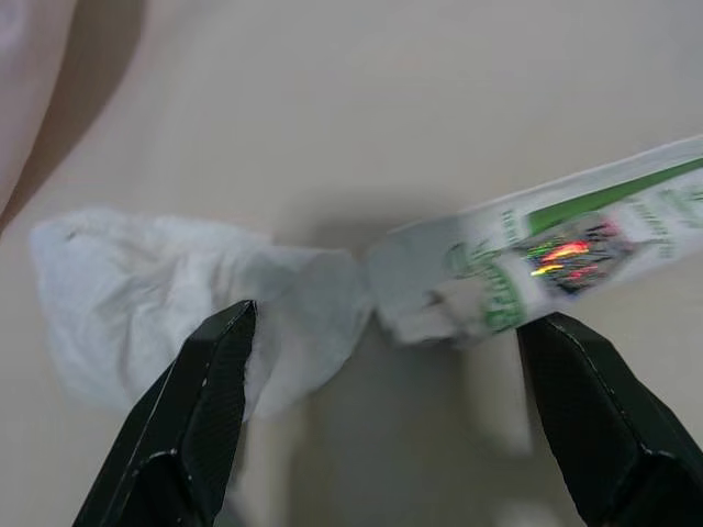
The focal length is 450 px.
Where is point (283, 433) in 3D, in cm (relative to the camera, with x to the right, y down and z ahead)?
(-1.5, 3.9, 9.9)

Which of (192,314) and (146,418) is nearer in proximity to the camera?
(146,418)

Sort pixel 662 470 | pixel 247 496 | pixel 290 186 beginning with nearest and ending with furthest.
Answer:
pixel 662 470 → pixel 247 496 → pixel 290 186

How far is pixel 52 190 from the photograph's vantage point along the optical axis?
0.11 metres

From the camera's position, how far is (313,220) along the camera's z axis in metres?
0.11

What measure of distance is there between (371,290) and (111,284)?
62mm

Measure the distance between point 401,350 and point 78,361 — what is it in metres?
0.07

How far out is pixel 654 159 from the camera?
0.12m

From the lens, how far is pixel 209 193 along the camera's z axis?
11.5 centimetres

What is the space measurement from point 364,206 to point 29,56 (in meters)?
0.09

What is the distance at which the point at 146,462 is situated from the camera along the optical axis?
0.208ft

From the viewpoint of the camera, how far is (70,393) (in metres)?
0.10

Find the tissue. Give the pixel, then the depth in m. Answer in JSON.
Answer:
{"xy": [187, 296], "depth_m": 0.106}

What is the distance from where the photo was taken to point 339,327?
0.10m

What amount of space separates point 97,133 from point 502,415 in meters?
0.13

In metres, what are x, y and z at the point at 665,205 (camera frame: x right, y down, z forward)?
(0.072, -0.013, 0.100)

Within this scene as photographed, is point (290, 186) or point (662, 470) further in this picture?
point (290, 186)

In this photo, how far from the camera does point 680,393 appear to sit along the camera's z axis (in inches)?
3.75
